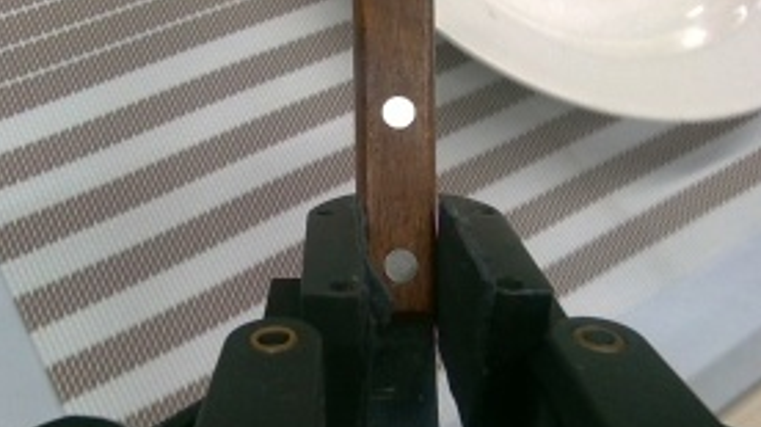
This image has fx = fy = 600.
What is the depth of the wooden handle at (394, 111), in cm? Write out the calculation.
Real size ≈ 1.3 cm
Edge pixels: (358, 112), (432, 110)
Size in pixels = √((432 − 358)² + (112 − 110)²) = 74 px
Depth = focal length × real size / size in pixels = 600 × 1.3 / 74 = 10.5 cm
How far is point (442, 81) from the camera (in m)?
0.22
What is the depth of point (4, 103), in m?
0.19
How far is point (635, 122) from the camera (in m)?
0.22
